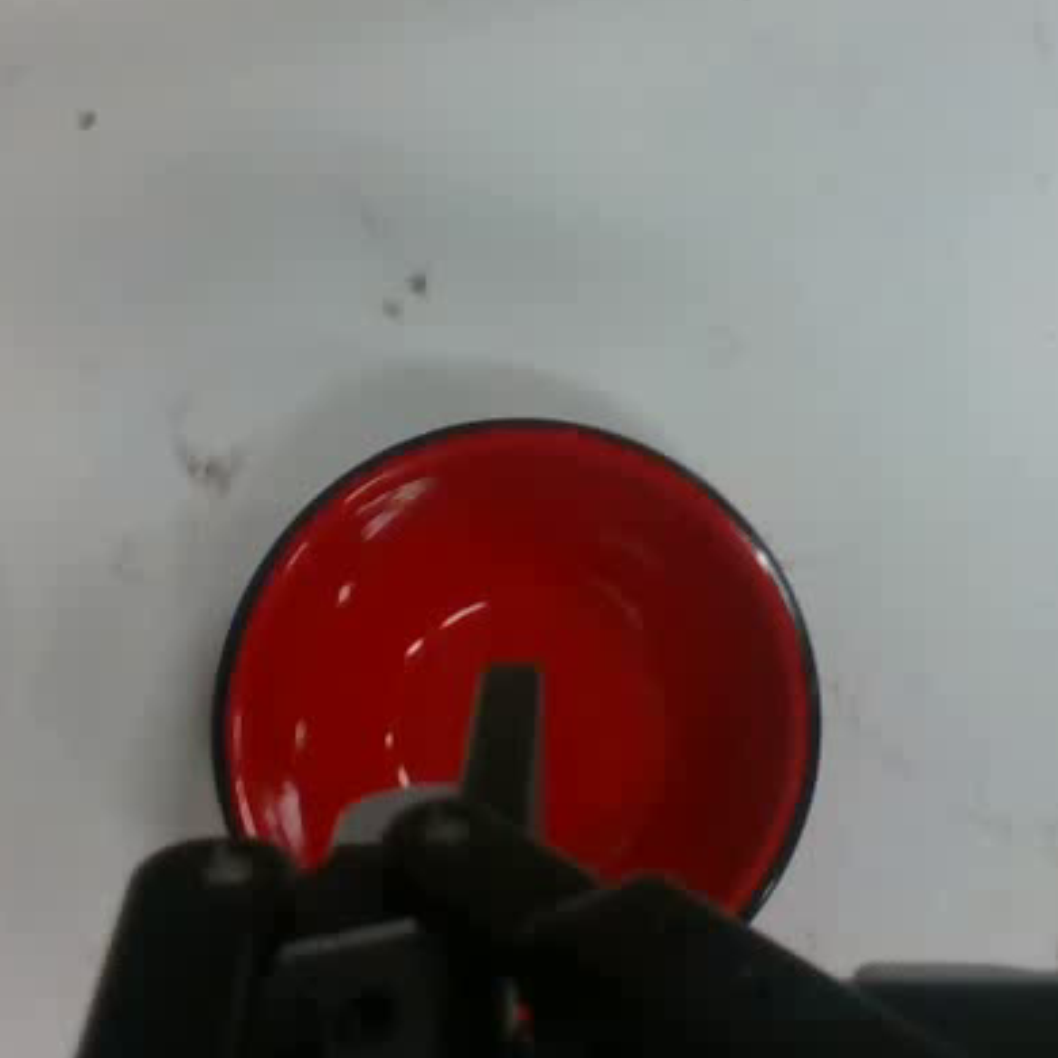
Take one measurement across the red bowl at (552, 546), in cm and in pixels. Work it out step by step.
Actual size ≈ 15.0 cm
Opposite edges: (233, 621), (815, 686)
Size in the image = √((815 - 233)² + (686 - 621)²) = 586 px
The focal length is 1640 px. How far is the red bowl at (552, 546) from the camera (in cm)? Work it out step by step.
Distance = focal length · actual size / size in the image = 1640 · 15.0 / 586 = 42.0 cm
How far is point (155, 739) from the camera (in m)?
0.468
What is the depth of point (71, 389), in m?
0.494
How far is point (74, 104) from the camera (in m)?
0.519
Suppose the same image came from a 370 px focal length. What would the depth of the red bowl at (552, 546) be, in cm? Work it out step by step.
Distance = focal length · actual size / size in the image = 370 · 15.0 / 586 = 9.5 cm
